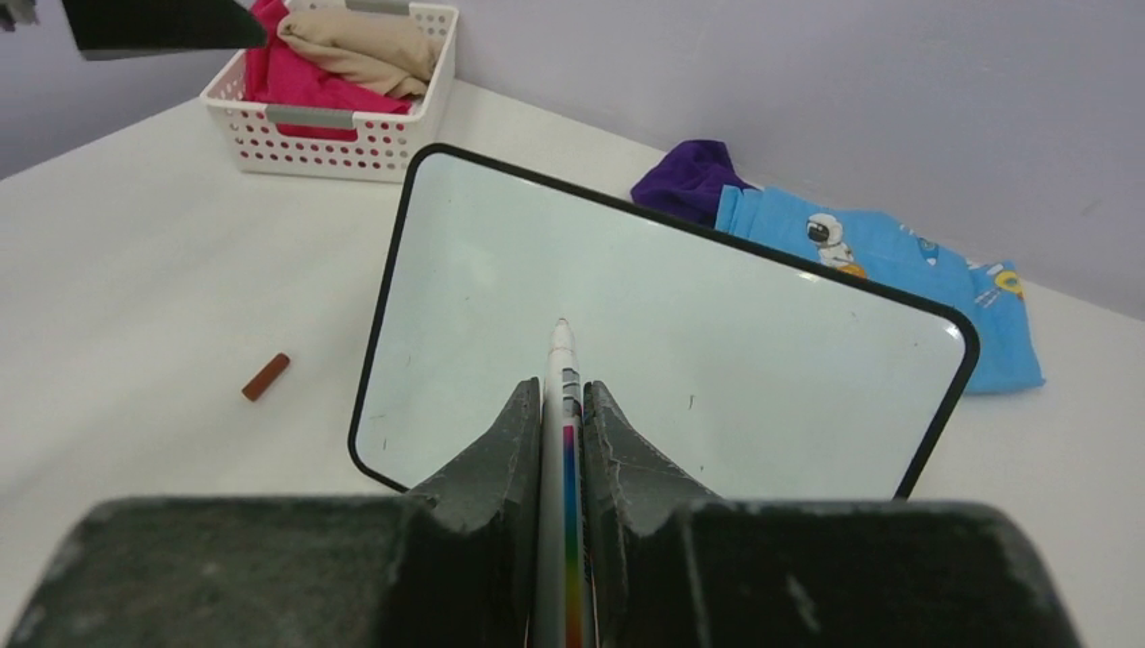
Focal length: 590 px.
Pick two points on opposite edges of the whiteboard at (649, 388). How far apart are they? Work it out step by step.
Physical size ≈ 29.7 cm
Opposite edges: (378, 302), (917, 474)
Apparent size = √((917 - 378)² + (474 - 302)²) = 566 px
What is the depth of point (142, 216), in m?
0.54
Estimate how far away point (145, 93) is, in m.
0.69
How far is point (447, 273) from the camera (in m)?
0.33
